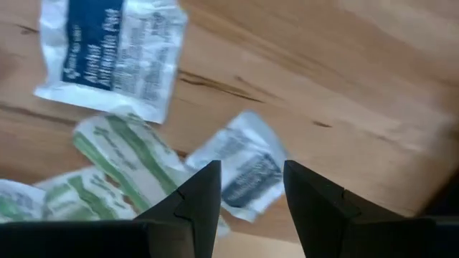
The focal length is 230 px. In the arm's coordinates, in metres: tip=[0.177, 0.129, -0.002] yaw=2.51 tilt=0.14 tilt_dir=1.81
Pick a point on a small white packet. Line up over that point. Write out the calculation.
Small white packet: pixel (246, 145)
Going straight down, the gripper lands at: (253, 159)
Gap right in the picture ≈ -0.004 m
Gap up in the picture ≈ 0.008 m
Picture right, in the arm's axes = (cos(yaw), sin(yaw)) = (cos(2.51), sin(2.51)) = (-0.807, 0.590)
Picture up, in the arm's axes = (-sin(yaw), cos(yaw)) = (-0.590, -0.807)
Move = gap right · picture right + gap up · picture up = -0.004 · (-0.807, 0.590) + 0.008 · (-0.590, -0.807) = (-0.001, -0.009) m
Goal = tip + move = (0.177, 0.129) + (-0.001, -0.009) = (0.176, 0.120) m
Length of the move = √((-0.001)² + (-0.009)²) = 0.009 m
Already lined up (within 0.02 m)? 0.009 < 0.02, so yes
